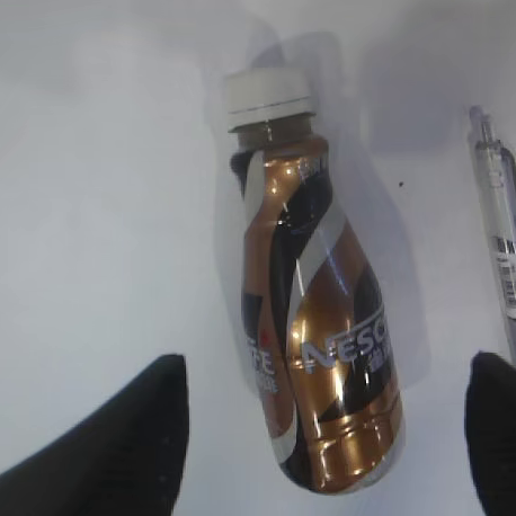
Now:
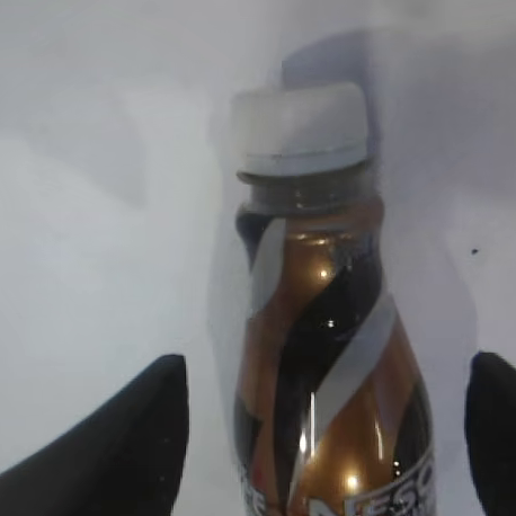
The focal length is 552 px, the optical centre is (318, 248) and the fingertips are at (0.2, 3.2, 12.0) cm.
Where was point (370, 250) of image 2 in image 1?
[321, 170]
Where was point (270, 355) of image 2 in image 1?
[263, 247]
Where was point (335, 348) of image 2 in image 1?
[305, 236]
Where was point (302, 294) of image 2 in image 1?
[279, 200]
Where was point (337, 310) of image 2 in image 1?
[302, 211]
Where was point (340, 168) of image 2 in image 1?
[295, 114]
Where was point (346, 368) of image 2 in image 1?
[313, 249]
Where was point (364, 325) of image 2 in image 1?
[322, 219]
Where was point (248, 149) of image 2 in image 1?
[232, 109]
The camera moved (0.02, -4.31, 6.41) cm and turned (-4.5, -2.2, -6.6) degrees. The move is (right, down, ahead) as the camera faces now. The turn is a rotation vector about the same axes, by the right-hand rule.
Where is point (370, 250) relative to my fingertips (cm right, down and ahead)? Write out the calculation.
In image 1: (321, 170)
Lens distortion: small
With the camera's turn undone = (321, 170) rotated by (4.5, 2.2, 6.6) degrees = (354, 127)
Shift in y = 127 - 250 = -123 px
Pixels from centre = 127 - 248 = -121 px
Depth = (focal length · move down - pixels from centre · move ahead) / shift = (552 · (-4.31) - (-121) · 6.41) / (-123) = (-2379.12 - (-775.61)) / (-123) = -1603.51 / (-123) = 13.0 cm
Right of the camera = (x - centre x) · depth / focal length = (370 - 318) · 13.0 / 552 = 1.2 cm
Down from the camera = (y - centre y) · depth / focal length = (250 - 248) · 13.0 / 552 = 0.0 cm
From the fingertips = (right, down, depth) - fingertips = (1.2, 0.0, 13.0) - (0.2, 3.2, 12.0) = (1.0, -3.2, 1.0) cm
If I closed now, would that point be between the fingertips? no
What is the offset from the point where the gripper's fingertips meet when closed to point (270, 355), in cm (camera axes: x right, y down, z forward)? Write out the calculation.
In image 1: (263, 247)
Lens distortion: small
With the camera's turn undone = (263, 247) rotated by (4.5, 2.2, 6.6) degrees = (287, 199)
Shift in y = 199 - 355 = -156 px
Pixels from centre = 199 - 248 = -49 px
Depth = (focal length · move down - pixels from centre · move ahead) / shift = (552 · (-4.31) - (-49) · 6.41) / (-156) = (-2379.12 - (-314.09)) / (-156) = -2065.03 / (-156) = 13.2 cm
Right of the camera = (x - centre x) · depth / focal length = (270 - 318) · 13.2 / 552 = -1.1 cm
Down from the camera = (y - centre y) · depth / focal length = (355 - 248) · 13.2 / 552 = 2.6 cm
From the fingertips = (right, down, depth) - fingertips = (-1.1, 2.6, 13.2) - (0.2, 3.2, 12.0) = (-1.3, -0.6, 1.2) cm
If I closed now, would that point be between the fingertips? maybe
